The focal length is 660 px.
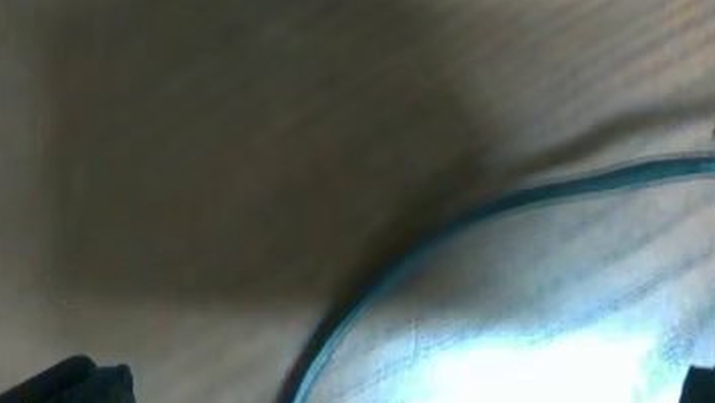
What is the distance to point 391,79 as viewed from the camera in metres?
0.15

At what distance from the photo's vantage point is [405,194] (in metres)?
0.15

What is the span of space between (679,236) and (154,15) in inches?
5.17

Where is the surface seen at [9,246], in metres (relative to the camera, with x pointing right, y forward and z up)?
(-0.078, 0.155, -0.010)

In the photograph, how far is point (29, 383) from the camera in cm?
8.1

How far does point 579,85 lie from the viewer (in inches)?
5.77

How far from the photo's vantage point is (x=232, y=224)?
0.15 metres

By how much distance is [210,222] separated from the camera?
15.2 cm

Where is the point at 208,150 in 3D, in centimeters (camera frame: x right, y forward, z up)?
(-3.3, 15.1, 1.2)

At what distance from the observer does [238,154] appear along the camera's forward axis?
15.1 cm

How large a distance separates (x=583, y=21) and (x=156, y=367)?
0.414ft

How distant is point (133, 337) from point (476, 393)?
7.9 centimetres

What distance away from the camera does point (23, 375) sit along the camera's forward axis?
157 millimetres

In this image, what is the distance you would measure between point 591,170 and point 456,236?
3.5 cm

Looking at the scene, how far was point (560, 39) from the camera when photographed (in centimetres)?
14.6

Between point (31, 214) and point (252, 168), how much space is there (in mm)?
51

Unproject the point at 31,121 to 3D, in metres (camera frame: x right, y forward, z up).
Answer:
(-0.073, 0.153, 0.018)
